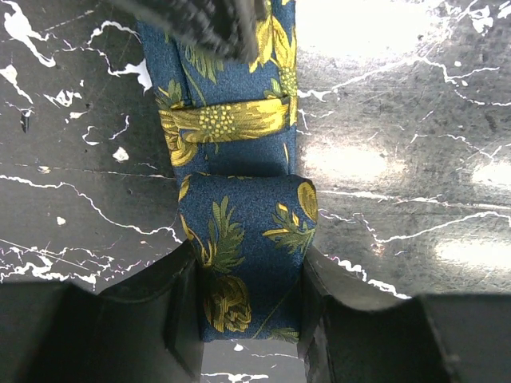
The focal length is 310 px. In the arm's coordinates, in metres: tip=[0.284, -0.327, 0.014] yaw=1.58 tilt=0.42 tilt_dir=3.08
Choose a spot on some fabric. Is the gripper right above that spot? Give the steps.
Fabric: pixel (229, 112)
Where the gripper would land: (252, 234)
Error right in the image ≈ -0.008 m
Error up in the image ≈ 0.060 m
Image right, in the arm's axes = (cos(yaw), sin(yaw)) = (cos(1.58), sin(1.58)) = (-0.009, 1.000)
Image up, in the arm's axes = (-sin(yaw), cos(yaw)) = (-1.000, -0.009)
Move = error right × image right + error up × image up = -0.008 × (-0.009, 1.000) + 0.060 × (-1.000, -0.009) = (-0.060, -0.009) m
Goal = tip + move = (0.284, -0.327) + (-0.060, -0.009) = (0.224, -0.336) m
Length of the move = √((-0.060)² + (-0.009)²) = 0.061 m
Lined up (within 0.02 m)? 0.061 ≥ 0.02, so no
